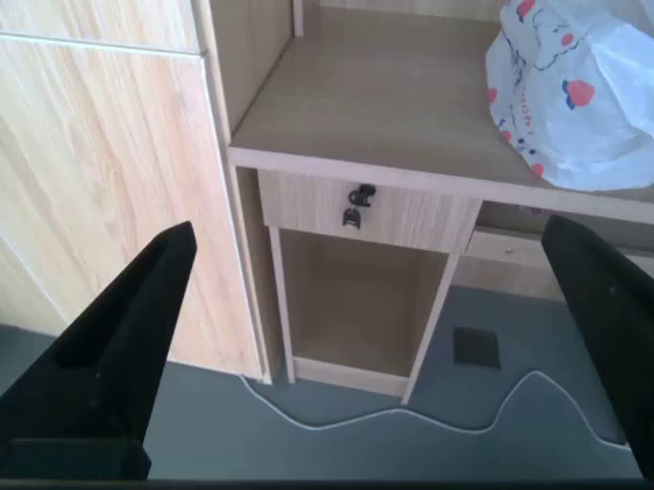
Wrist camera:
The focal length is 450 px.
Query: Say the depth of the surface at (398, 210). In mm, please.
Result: around 569 mm
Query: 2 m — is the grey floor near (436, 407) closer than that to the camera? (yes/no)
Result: yes
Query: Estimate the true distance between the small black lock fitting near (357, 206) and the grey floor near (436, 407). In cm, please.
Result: around 64.0 cm
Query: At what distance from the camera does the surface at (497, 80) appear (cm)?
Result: around 55.7 cm
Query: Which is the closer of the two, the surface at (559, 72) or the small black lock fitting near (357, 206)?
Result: the surface at (559, 72)
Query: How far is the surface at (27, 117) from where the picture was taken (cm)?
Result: around 55.1 cm
